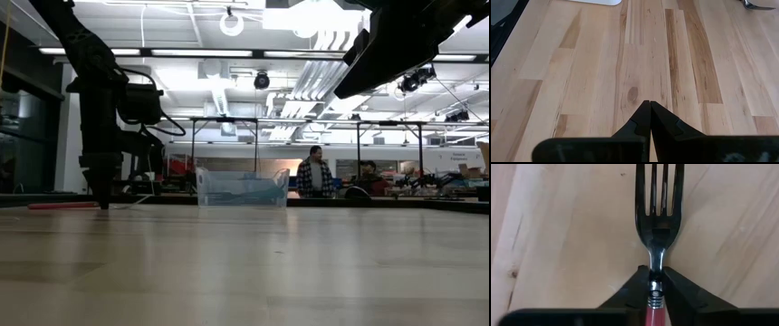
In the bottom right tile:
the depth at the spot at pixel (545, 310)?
0.04m.
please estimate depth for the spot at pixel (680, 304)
Around 0.07m.
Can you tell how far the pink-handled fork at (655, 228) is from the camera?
I'd say 0.09m.
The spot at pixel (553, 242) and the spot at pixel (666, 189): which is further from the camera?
That would be the spot at pixel (553, 242).
